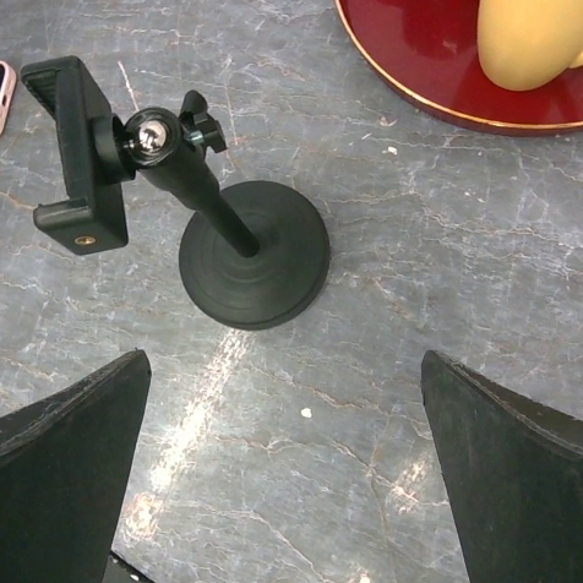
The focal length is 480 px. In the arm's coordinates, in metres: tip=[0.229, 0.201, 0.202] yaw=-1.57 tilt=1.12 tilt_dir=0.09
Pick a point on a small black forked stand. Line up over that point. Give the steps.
Small black forked stand: pixel (256, 250)
Going straight down, the gripper lands at: (334, 392)
Offset right in the picture ≈ -0.050 m
Offset up in the picture ≈ 0.097 m
Picture right, in the arm's axes = (cos(yaw), sin(yaw)) = (cos(-1.57), sin(-1.57)) = (0.001, -1.000)
Picture up, in the arm's axes = (-sin(yaw), cos(yaw)) = (1.000, 0.001)
Move = offset right · picture right + offset up · picture up = -0.050 · (0.001, -1.000) + 0.097 · (1.000, 0.001) = (0.097, 0.050) m
Goal = tip + move = (0.229, 0.201) + (0.097, 0.050) = (0.326, 0.251) m
Length of the move = √(0.097² + 0.050²) = 0.109 m
Already lined up (within 0.02 m)? 0.109 ≥ 0.02, so no
